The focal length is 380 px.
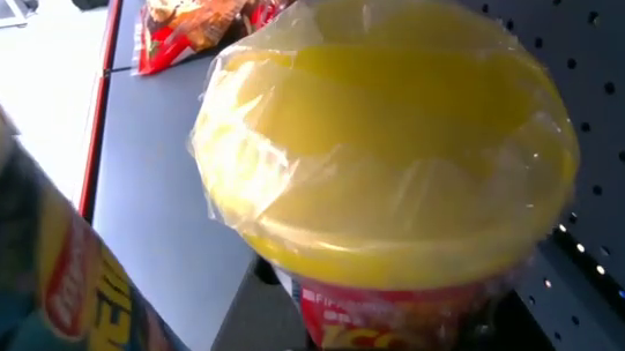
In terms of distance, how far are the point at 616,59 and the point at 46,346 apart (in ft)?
0.77

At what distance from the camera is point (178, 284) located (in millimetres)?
266

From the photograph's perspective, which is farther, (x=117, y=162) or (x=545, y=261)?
(x=117, y=162)

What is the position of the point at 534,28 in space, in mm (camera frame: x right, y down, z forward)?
(122, -81, 203)

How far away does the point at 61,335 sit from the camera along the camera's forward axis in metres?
0.10

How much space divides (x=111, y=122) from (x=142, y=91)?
0.185 ft

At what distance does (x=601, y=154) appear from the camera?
18.0 centimetres

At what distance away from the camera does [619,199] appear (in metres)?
0.17

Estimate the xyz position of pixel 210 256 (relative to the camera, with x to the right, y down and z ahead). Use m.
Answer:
(-0.074, 0.060, 0.281)

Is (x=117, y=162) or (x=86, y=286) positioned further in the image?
(x=117, y=162)

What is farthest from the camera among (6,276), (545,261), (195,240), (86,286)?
(195,240)

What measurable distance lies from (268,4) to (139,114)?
0.19 metres

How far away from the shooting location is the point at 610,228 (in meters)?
0.18

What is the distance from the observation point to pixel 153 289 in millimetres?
264

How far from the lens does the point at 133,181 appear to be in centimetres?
33.5

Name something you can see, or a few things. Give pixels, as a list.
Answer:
- lid (387, 166)

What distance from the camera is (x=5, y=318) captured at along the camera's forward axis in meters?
0.08
